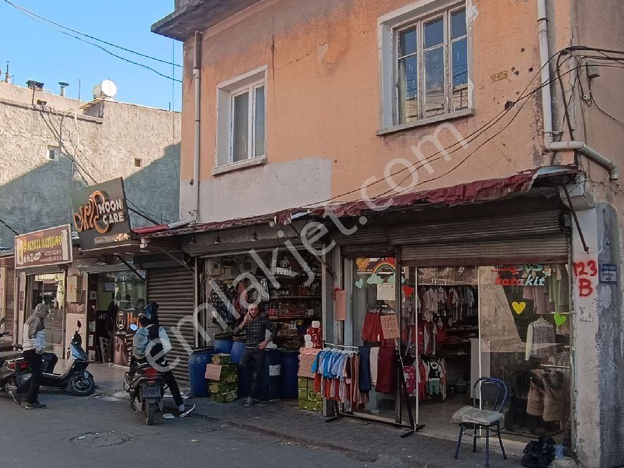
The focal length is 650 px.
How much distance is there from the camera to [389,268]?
31.8 feet

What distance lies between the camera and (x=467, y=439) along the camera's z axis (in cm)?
841

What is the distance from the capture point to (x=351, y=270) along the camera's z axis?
10216 millimetres

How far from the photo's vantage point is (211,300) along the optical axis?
1296cm

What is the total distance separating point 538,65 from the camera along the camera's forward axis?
25.2 ft

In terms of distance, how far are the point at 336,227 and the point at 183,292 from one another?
16.2 ft

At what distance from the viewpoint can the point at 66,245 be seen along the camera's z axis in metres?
16.2

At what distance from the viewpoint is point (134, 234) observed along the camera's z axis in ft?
42.4

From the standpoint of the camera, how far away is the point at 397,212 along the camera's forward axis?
8624 millimetres

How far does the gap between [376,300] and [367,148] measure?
7.58 feet

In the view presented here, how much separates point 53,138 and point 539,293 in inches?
796

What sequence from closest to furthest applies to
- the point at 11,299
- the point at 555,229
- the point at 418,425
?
the point at 555,229 < the point at 418,425 < the point at 11,299

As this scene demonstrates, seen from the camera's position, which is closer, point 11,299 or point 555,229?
point 555,229

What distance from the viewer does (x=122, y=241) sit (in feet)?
43.9

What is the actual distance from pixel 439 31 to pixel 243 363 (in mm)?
6555

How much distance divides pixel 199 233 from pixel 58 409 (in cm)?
400

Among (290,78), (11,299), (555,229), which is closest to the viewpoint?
(555,229)

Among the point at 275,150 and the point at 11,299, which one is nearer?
the point at 275,150

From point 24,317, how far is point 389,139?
14.8 meters

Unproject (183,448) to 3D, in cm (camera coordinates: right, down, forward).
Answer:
(-168, 281, 840)

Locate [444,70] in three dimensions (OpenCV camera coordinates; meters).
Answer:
(1.82, -2.23, 9.00)

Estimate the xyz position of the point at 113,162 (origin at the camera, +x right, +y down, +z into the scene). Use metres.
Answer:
(-7.47, -2.67, 24.62)
